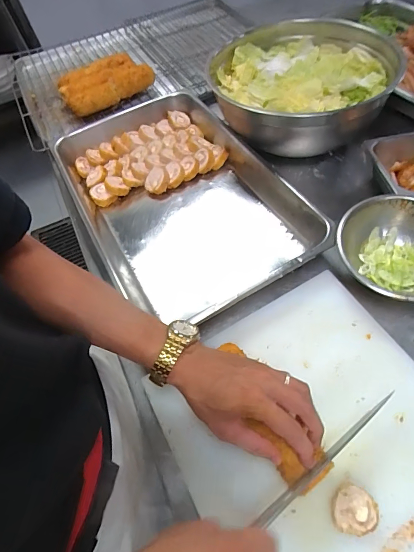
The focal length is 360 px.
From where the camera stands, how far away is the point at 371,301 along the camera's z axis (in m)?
0.529

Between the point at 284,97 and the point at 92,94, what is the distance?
0.445 m

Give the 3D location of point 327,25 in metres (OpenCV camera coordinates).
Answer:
(0.259, -0.541, 0.733)

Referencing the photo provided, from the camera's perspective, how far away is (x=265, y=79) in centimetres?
71.1

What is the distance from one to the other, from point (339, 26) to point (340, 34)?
1.6 cm

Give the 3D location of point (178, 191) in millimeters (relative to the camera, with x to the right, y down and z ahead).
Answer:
(-55, -167, 697)

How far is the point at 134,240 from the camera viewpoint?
25.42 inches

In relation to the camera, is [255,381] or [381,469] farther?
[381,469]

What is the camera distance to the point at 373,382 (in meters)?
0.449

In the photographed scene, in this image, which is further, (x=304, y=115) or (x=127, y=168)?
(x=127, y=168)

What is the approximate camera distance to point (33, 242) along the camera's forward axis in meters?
0.381

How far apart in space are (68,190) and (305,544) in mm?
637

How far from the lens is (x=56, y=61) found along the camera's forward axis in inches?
42.96

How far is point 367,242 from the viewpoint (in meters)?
0.560

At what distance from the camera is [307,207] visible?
571mm

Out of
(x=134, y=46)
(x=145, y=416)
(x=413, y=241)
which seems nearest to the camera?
(x=145, y=416)

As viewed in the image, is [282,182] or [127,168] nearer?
[282,182]

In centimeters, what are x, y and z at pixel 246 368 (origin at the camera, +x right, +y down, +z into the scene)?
(4.1, 9.5, 37.9)

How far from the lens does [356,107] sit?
1.796 ft

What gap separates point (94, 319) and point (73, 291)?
0.120 ft

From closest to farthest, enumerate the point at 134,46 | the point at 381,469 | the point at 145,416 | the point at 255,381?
the point at 255,381, the point at 381,469, the point at 145,416, the point at 134,46

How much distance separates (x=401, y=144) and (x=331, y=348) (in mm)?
432

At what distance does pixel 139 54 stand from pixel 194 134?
1.575 ft
